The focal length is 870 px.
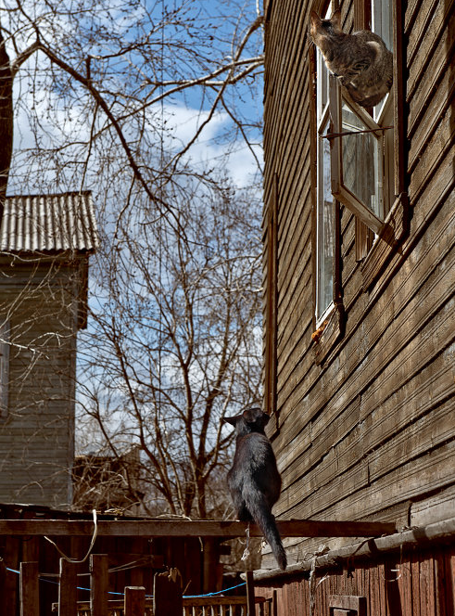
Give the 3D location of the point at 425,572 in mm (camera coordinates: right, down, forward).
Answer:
(714, 952, 3135)

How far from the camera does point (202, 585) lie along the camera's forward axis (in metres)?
12.1

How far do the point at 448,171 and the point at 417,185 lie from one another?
487 mm

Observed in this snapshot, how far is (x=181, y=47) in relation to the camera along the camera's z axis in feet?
49.7

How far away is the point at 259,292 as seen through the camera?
18.5m

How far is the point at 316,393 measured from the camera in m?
6.48

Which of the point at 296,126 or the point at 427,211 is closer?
the point at 427,211

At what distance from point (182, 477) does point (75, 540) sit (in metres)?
8.38

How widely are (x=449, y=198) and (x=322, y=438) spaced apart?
10.4 ft

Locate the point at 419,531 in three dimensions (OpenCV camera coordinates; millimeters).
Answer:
(671, 779, 3045)

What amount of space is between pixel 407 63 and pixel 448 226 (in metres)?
1.16

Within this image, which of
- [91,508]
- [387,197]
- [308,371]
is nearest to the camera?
[387,197]

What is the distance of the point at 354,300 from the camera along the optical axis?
514cm

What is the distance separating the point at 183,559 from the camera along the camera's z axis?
12.0 metres

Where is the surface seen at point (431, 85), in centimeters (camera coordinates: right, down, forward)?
(86, -94, 364)

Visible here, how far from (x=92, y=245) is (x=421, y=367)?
14954 mm

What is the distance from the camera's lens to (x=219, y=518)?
19.4 m

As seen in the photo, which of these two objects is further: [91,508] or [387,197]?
[91,508]

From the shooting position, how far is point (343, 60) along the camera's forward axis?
4526 millimetres

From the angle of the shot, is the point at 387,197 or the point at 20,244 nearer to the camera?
the point at 387,197

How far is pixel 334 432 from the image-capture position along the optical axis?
18.8 feet

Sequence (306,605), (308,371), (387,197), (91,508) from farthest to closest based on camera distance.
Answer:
(91,508), (308,371), (306,605), (387,197)

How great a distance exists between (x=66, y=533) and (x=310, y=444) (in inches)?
104
